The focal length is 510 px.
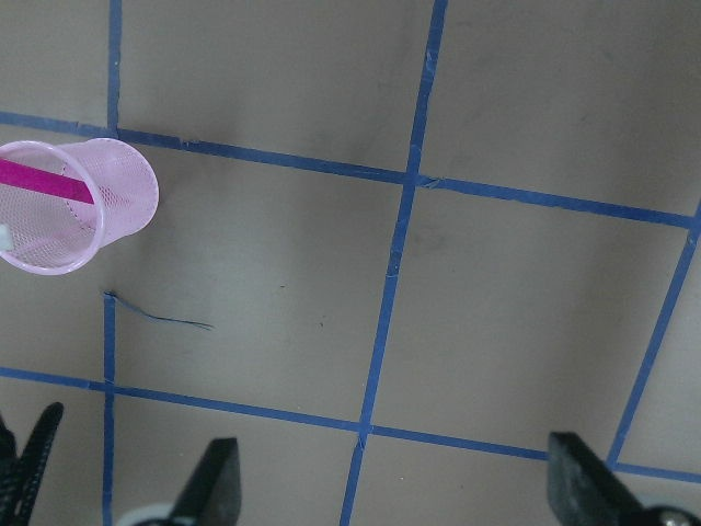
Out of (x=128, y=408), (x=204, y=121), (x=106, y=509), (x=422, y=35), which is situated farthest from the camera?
(x=106, y=509)

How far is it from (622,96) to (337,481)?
1.401ft

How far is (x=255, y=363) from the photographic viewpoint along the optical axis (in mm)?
468

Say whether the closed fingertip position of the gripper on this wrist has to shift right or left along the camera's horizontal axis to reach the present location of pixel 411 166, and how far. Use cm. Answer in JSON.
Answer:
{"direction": "right", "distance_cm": 3.3}

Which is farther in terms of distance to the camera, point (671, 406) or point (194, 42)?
point (671, 406)

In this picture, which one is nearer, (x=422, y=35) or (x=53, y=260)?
(x=53, y=260)

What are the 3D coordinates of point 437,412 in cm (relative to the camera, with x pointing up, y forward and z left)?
(-14.4, 47.5, -7.5)

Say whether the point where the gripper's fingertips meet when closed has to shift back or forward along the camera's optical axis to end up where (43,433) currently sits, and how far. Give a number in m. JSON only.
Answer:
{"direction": "forward", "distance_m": 0.092}

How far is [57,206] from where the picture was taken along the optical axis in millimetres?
409

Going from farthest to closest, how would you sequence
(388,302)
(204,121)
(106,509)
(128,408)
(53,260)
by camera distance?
(106,509)
(128,408)
(388,302)
(204,121)
(53,260)

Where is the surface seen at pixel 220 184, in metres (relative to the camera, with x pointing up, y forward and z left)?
(0.062, 0.421, 0.113)

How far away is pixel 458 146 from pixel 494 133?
0.097 ft

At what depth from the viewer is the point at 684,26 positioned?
0.37 m

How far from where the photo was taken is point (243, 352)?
0.47m

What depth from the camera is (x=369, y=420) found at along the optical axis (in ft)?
1.58

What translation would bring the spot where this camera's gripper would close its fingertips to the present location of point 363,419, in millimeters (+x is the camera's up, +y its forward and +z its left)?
(-91, 321, 5)

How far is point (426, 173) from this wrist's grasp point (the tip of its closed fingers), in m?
0.29

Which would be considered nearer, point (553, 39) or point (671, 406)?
point (553, 39)

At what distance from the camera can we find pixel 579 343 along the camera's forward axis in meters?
0.45

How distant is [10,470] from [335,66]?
326mm

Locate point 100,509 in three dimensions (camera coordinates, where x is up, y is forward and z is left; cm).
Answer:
(-26.1, 52.6, 26.8)

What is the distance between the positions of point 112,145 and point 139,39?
8.4 cm

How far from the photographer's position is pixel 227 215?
1.405 feet

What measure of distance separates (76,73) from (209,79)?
0.352ft

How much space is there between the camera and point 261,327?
1.500 feet

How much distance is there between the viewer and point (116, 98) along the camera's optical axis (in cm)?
40.4

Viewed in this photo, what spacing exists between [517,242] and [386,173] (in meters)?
0.12
